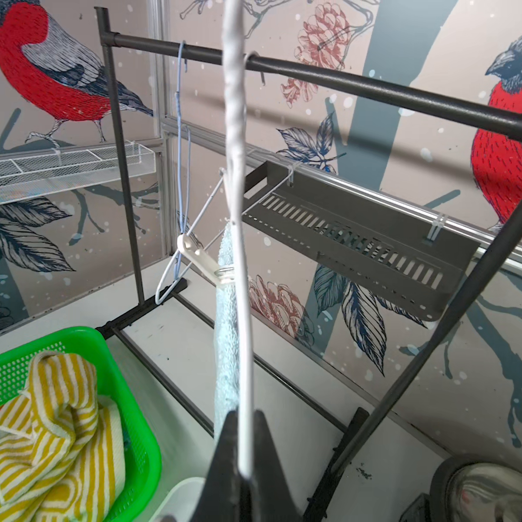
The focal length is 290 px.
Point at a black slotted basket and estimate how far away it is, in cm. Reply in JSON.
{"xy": [312, 216], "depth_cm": 58.4}
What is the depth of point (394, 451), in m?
0.590
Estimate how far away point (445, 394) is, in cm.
59.4
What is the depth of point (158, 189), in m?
0.963
